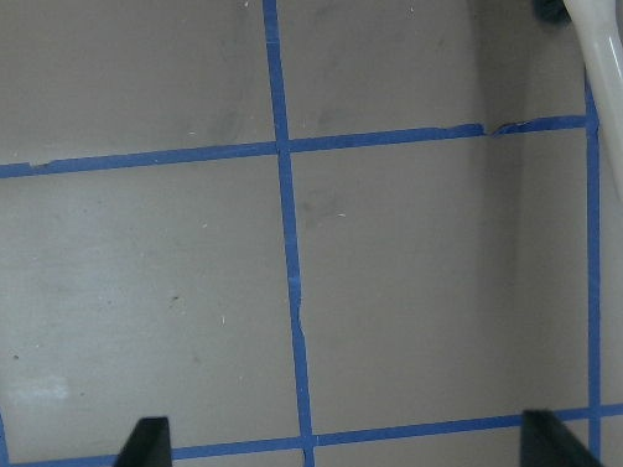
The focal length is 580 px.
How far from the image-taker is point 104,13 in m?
0.408

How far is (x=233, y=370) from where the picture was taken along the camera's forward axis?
457mm

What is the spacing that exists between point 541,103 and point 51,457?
47.5 centimetres

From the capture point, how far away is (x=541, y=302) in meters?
0.464

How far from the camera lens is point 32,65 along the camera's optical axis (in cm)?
41.0

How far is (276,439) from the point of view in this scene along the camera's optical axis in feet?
1.540

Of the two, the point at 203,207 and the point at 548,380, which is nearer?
the point at 203,207

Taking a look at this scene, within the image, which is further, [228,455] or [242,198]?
[228,455]

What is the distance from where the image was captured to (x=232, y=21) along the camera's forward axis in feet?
1.358

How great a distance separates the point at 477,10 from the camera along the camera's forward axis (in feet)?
1.388

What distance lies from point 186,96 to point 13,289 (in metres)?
0.199

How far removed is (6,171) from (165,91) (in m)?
0.133

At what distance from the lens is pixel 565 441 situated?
0.129 m

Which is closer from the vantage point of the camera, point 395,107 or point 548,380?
point 395,107

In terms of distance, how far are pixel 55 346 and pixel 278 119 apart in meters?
0.247

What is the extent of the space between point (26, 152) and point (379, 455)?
1.197 feet

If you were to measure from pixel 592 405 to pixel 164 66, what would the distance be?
1.427ft

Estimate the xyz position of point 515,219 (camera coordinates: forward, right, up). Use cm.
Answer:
(45.1, 15.9, 1.1)

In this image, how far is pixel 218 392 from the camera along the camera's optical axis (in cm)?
46.0

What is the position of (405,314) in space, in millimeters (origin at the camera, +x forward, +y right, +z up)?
(458, 74, -64)

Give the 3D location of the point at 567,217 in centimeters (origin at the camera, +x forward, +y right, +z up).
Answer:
(45.3, 20.0, 1.3)
